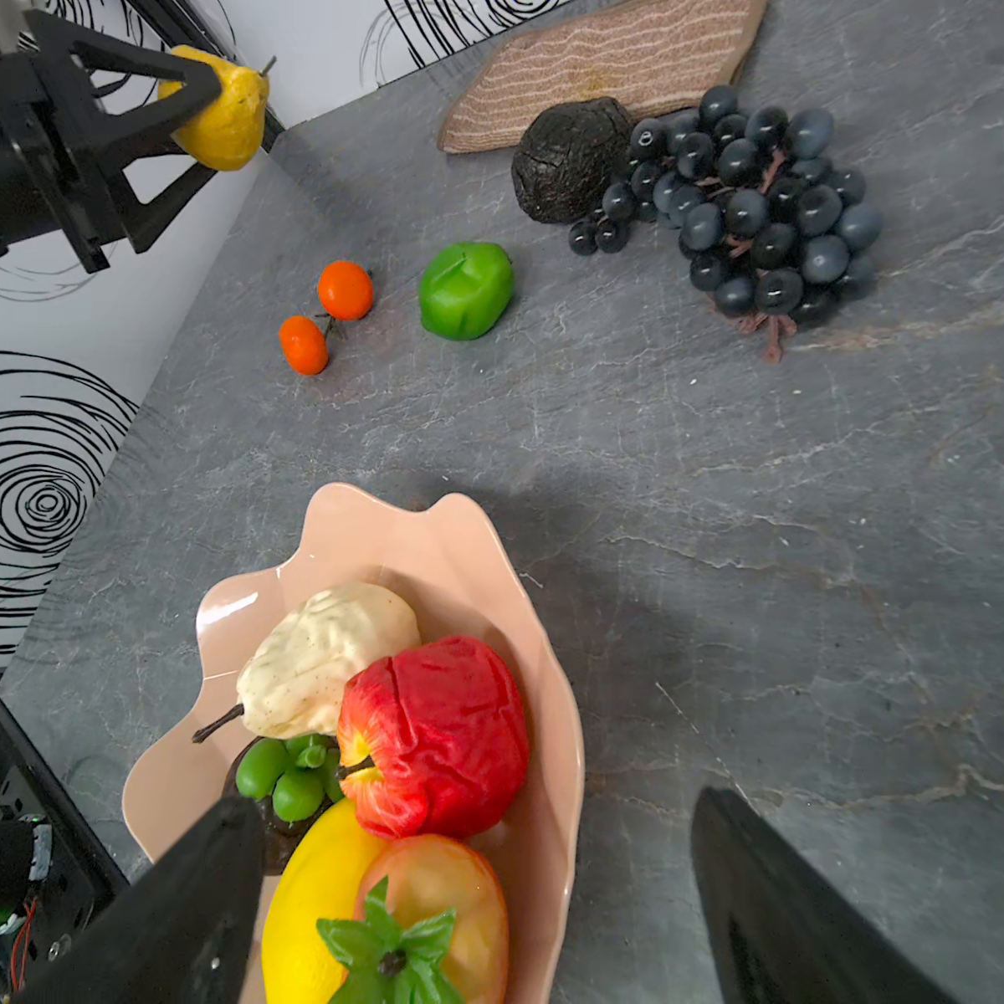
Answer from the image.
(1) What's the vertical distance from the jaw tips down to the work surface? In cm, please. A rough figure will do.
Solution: 16
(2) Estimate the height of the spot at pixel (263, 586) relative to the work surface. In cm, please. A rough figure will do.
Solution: 5
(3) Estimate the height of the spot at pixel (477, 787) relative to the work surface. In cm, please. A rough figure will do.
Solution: 6
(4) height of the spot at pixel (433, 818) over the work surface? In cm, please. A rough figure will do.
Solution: 7
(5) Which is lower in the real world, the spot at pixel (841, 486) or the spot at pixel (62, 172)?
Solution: spot at pixel (841, 486)
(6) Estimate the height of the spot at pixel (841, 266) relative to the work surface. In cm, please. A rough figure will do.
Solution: 3
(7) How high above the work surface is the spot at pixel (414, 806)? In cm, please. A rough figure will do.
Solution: 8
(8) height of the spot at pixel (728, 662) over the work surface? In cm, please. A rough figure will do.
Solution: 0
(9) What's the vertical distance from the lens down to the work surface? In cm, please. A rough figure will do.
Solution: 25
